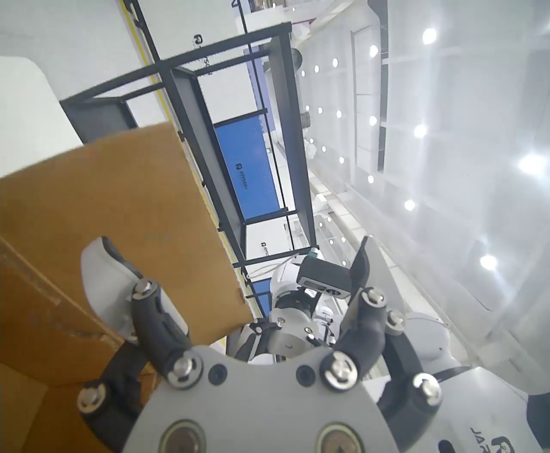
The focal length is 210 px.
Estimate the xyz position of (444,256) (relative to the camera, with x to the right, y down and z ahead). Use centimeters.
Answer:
(334.7, 48.8, 363.6)

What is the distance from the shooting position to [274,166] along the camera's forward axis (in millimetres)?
3001

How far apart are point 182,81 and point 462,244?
176.97 inches

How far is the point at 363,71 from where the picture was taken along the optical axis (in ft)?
12.424

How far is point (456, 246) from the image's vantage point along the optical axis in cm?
334.4

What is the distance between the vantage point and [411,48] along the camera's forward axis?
2842 millimetres

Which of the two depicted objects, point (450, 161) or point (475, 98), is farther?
point (450, 161)

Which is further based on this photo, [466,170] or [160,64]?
[466,170]

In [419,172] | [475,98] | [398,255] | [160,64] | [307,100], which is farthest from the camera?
[307,100]

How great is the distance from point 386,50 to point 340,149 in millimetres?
2181

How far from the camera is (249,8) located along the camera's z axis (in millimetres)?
2170

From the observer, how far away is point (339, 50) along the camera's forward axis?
4069mm

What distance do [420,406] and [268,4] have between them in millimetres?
4883

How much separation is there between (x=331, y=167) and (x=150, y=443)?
20.491 ft

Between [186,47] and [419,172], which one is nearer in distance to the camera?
[186,47]

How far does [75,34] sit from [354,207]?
5533 millimetres

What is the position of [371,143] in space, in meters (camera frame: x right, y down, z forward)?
(2.294, -1.835, 4.264)

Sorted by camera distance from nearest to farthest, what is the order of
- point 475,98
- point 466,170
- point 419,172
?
point 475,98
point 466,170
point 419,172

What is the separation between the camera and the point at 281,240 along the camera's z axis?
11.643 ft

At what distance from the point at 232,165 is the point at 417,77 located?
10.376ft

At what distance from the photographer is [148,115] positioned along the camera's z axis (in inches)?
84.63

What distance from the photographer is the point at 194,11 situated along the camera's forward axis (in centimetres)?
192.1

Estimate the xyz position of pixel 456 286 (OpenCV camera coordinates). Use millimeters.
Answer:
(3527, 1025, 3554)
